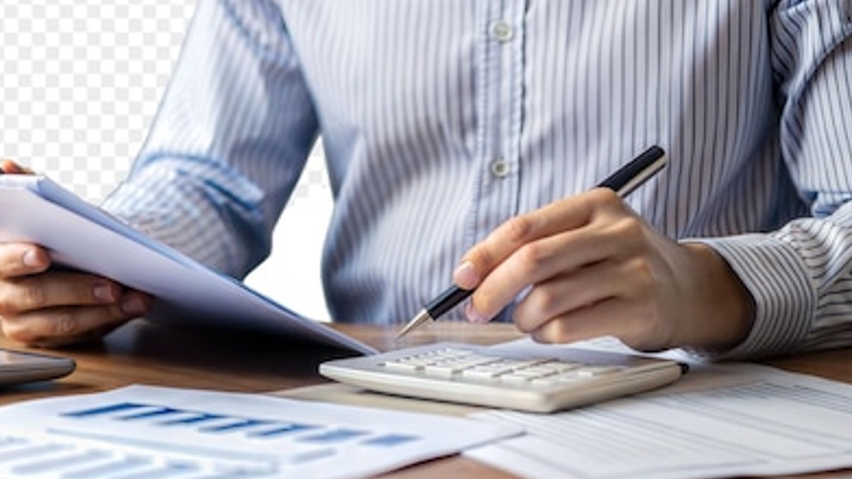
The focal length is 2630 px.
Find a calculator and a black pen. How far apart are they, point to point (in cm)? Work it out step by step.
Calculator: at (504, 373), depth ≈ 113.7 cm
Black pen: at (613, 183), depth ≈ 131.0 cm
Difference across the image ≈ 10.0 cm
Depth difference = 131.0 − 113.7 = 17.3 cm
Total distance = √(difference across the image² + depth difference²) = √(10.0² + 17.3²) = 20.0 cm
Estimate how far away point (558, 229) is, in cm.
119.8
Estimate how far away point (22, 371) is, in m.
1.174
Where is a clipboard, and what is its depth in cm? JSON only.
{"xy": [90, 240], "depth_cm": 123.7}
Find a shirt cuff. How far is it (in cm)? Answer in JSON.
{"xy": [768, 295], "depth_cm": 128.0}
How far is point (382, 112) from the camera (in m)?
1.623
